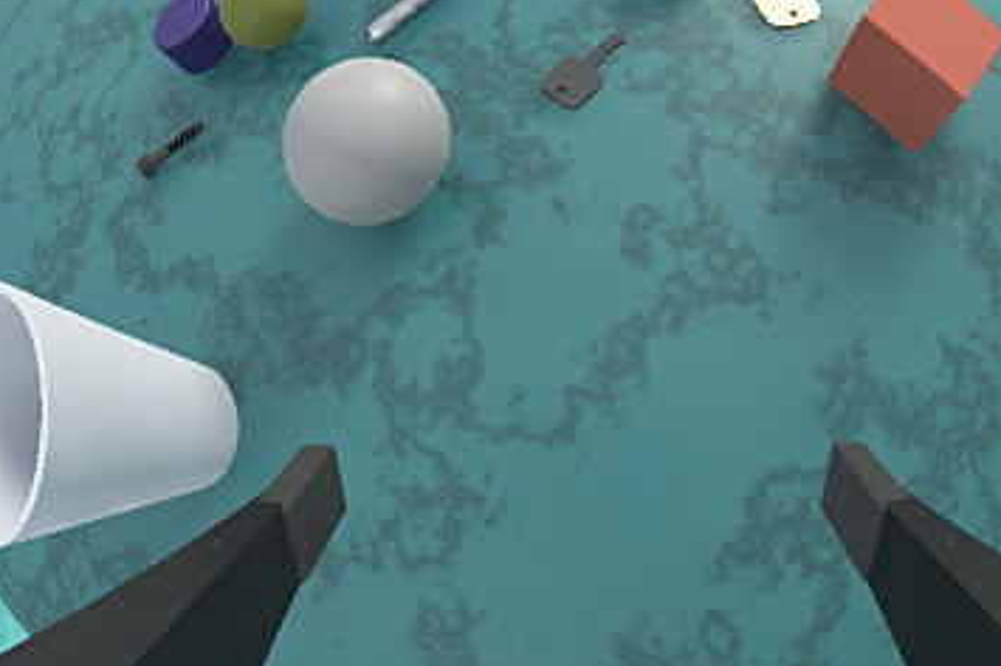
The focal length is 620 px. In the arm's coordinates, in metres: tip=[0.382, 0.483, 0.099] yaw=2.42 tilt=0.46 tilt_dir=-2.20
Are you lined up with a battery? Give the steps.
Battery: at (410, 7)
Where the gripper would land: (595, 463)
Error right in the image: about -0.077 m
Error up in the image: about 0.191 m
Image right, in the arm's axes = (cos(yaw), sin(yaw)) = (cos(2.42), sin(2.42)) = (-0.751, 0.661)
Image up, in the arm's axes = (-sin(yaw), cos(yaw)) = (-0.661, -0.751)
Move = error right * image right + error up * image up = -0.077 * (-0.751, 0.661) + 0.191 * (-0.661, -0.751) = (-0.068, -0.194) m
Goal = tip + move = (0.382, 0.483) + (-0.068, -0.194) = (0.314, 0.289) m
Distance to move = sqrt((-0.068)^2 + (-0.194)^2) = 0.206 m
Lined up (within 0.02 m)? 0.206 >= 0.02, so no
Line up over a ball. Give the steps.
Ball: at (365, 139)
Where the gripper would land: (595, 463)
Error right in the image: about -0.068 m
Error up in the image: about 0.099 m
Image right, in the arm's axes = (cos(yaw), sin(yaw)) = (cos(2.42), sin(2.42)) = (-0.751, 0.661)
Image up, in the arm's axes = (-sin(yaw), cos(yaw)) = (-0.661, -0.751)
Move = error right * image right + error up * image up = -0.068 * (-0.751, 0.661) + 0.099 * (-0.661, -0.751) = (-0.014, -0.119) m
Goal = tip + move = (0.382, 0.483) + (-0.014, -0.119) = (0.368, 0.364) m
Distance to move = sqrt((-0.014)^2 + (-0.119)^2) = 0.120 m
Already lined up (within 0.02 m)? 0.120 >= 0.02, so no
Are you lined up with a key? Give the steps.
Key: at (579, 74)
Where the gripper would land: (595, 463)
Error right in the image: about -0.005 m
Error up in the image: about 0.151 m
Image right, in the arm's axes = (cos(yaw), sin(yaw)) = (cos(2.42), sin(2.42)) = (-0.751, 0.661)
Image up, in the arm's axes = (-sin(yaw), cos(yaw)) = (-0.661, -0.751)
Move = error right * image right + error up * image up = -0.005 * (-0.751, 0.661) + 0.151 * (-0.661, -0.751) = (-0.096, -0.117) m
Goal = tip + move = (0.382, 0.483) + (-0.096, -0.117) = (0.286, 0.366) m
Distance to move = sqrt((-0.096)^2 + (-0.117)^2) = 0.151 m
Lined up (within 0.02 m)? 0.151 >= 0.02, so no
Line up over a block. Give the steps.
Block: at (914, 55)
Where the gripper would land: (595, 463)
Error right in the image: about 0.116 m
Error up in the image: about 0.137 m
Image right, in the arm's axes = (cos(yaw), sin(yaw)) = (cos(2.42), sin(2.42)) = (-0.751, 0.661)
Image up, in the arm's axes = (-sin(yaw), cos(yaw)) = (-0.661, -0.751)
Move = error right * image right + error up * image up = 0.116 * (-0.751, 0.661) + 0.137 * (-0.661, -0.751) = (-0.178, -0.026) m
Goal = tip + move = (0.382, 0.483) + (-0.178, -0.026) = (0.204, 0.457) m
Distance to move = sqrt((-0.178)^2 + (-0.026)^2) = 0.180 m
Already lined up (within 0.02 m)? 0.180 >= 0.02, so no
